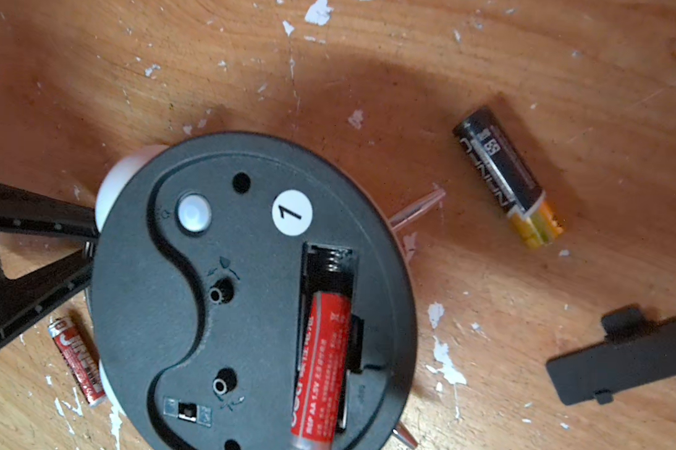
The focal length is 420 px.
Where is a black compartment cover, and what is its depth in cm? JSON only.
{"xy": [645, 354], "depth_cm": 14.3}
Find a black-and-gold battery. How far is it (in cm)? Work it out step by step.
Location: (507, 178)
Edge pixels: (469, 114), (549, 242)
Span in pixels = √((549 - 469)² + (242 - 114)²) = 151 px
Physical span ≈ 4.9 cm
Distance = focal length · physical span / span in pixels = 420 · 4.9 / 151 = 13.6 cm
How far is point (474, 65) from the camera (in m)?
0.152
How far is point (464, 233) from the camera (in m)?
0.160
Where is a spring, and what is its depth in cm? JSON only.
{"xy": [331, 263], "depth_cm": 12.7}
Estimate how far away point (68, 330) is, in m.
0.228
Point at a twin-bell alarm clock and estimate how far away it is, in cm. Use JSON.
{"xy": [254, 316], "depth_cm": 13.7}
